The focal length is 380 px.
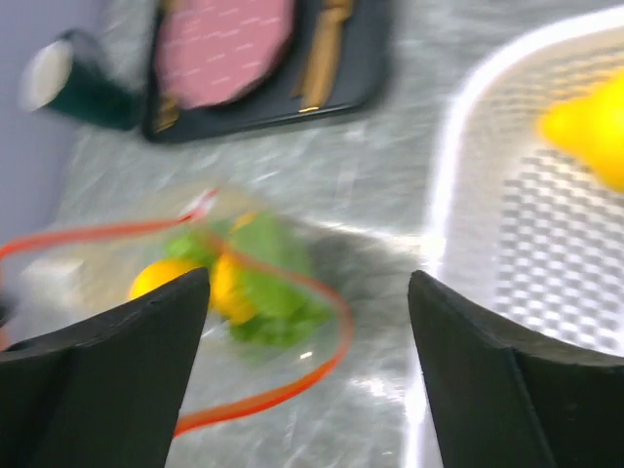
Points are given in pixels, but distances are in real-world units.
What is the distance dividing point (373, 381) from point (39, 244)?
0.592 meters

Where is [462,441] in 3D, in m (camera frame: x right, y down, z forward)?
(0.035, 0.052, 0.094)

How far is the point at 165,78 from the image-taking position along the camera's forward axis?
0.512 meters

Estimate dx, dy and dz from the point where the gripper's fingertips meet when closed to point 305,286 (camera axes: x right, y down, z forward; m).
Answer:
(-0.007, 0.030, 0.194)

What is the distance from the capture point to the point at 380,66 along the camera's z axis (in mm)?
369

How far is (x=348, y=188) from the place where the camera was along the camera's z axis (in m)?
0.367

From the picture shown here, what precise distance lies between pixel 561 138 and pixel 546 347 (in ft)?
0.762

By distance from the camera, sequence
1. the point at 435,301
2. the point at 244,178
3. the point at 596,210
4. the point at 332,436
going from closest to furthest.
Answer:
the point at 435,301 < the point at 596,210 < the point at 332,436 < the point at 244,178

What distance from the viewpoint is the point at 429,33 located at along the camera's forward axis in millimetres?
352

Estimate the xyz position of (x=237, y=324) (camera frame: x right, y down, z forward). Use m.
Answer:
(-0.068, 0.077, 0.318)

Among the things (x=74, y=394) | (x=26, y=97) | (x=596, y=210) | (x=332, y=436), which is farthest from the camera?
(x=26, y=97)

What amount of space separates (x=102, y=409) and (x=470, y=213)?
0.802 ft

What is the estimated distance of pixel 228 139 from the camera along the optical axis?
17.84 inches

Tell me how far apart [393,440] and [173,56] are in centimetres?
51.1

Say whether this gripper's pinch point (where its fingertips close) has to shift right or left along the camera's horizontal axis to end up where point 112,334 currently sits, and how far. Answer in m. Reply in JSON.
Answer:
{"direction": "left", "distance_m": 0.041}

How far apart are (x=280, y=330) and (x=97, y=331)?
24.2cm

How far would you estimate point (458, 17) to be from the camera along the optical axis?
340 mm

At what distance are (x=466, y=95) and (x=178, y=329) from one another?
215mm

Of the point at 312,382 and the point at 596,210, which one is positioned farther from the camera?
the point at 312,382

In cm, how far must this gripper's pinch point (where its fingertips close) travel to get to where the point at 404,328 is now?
19.9

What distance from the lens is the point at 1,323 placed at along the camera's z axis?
0.175 meters

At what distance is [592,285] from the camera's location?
26.0cm

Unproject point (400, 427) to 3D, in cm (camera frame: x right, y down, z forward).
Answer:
(6.6, 16.0, 31.0)

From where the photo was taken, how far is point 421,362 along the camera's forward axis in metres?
0.130

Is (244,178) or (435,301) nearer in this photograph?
(435,301)

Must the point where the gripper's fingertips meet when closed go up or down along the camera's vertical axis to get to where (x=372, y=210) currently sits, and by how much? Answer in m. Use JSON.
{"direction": "up", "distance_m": 0.038}

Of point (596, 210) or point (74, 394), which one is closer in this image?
point (74, 394)
